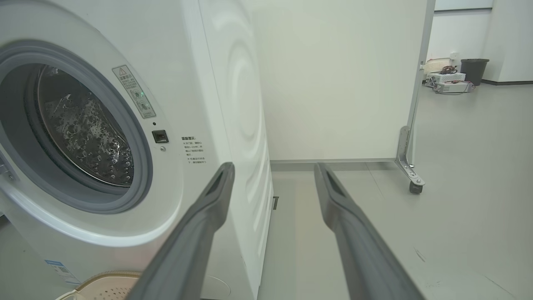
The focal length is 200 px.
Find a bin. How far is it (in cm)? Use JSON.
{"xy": [474, 69], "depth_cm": 258.8}
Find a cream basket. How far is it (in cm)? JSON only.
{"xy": [103, 278], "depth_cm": 49.4}
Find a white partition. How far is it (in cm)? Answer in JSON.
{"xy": [333, 75], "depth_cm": 83.6}
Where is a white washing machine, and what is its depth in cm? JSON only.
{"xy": [233, 83], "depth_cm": 40.4}
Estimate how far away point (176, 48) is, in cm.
26.0
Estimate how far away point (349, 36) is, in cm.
76.3
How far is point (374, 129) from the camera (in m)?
0.916
